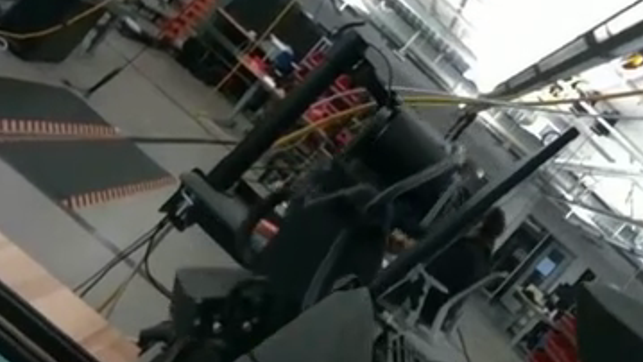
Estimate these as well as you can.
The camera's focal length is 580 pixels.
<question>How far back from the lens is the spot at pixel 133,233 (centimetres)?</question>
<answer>317.8 cm</answer>
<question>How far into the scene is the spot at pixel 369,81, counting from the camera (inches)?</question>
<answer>45.1 in</answer>
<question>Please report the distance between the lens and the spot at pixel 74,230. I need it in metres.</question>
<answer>2.828 m</answer>
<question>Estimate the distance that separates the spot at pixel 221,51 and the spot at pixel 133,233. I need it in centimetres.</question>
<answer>301.0 cm</answer>
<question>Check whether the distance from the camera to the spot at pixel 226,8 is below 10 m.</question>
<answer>Yes</answer>
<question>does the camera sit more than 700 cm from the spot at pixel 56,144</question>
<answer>No</answer>
